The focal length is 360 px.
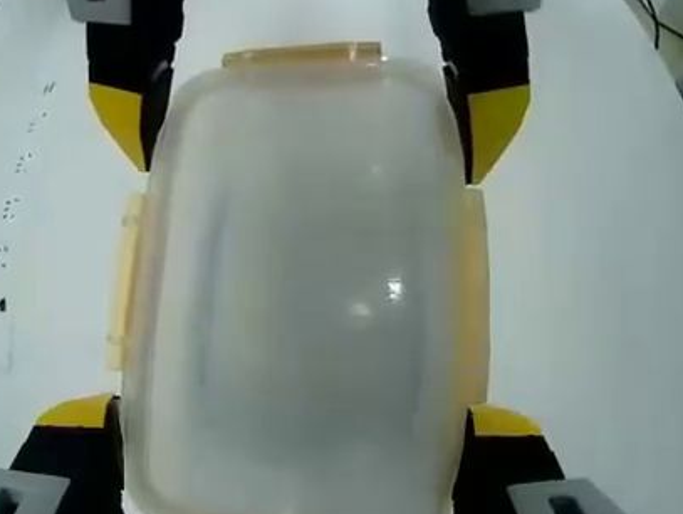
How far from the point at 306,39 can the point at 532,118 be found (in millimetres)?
154

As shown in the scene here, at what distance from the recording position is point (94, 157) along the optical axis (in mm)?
196

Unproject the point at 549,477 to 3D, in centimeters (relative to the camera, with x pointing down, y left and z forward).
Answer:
(5.2, -5.1, 6.2)

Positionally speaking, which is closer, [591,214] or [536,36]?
[591,214]

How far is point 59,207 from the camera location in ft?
0.625

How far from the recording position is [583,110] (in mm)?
183

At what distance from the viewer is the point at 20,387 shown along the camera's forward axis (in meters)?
0.164

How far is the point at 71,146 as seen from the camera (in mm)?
201

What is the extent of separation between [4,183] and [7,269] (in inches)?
3.46

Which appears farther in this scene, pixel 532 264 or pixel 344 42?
pixel 344 42

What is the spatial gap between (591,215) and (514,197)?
0.054 m

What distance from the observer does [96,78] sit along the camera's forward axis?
0.078 m

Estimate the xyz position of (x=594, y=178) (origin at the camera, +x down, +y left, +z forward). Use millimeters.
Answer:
(-44, -157, 173)

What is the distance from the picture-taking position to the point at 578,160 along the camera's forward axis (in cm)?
17.6

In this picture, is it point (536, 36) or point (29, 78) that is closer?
point (536, 36)

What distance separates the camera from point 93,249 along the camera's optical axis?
18.1 cm

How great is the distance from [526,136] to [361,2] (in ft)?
0.489
